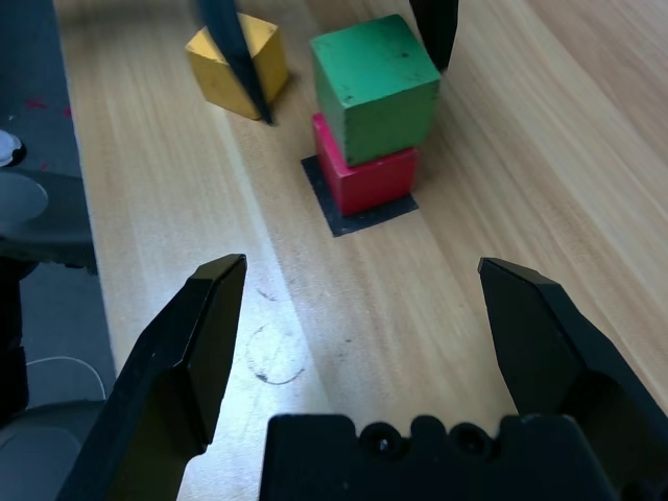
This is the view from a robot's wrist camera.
Depth difference? the point at 513,121 vs. the red block seen at 365,180. (in inches) Format: JSON Answer: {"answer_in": 1.9}
Less than 20 in from the camera: is that where the point at 301,100 is? Format: JSON Answer: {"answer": true}
Report the depth value at the point at 253,241. (in inches) Format: JSON Answer: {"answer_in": 8.7}
The point at 472,370 — depth? (in inches) Format: JSON Answer: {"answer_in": 7.4}
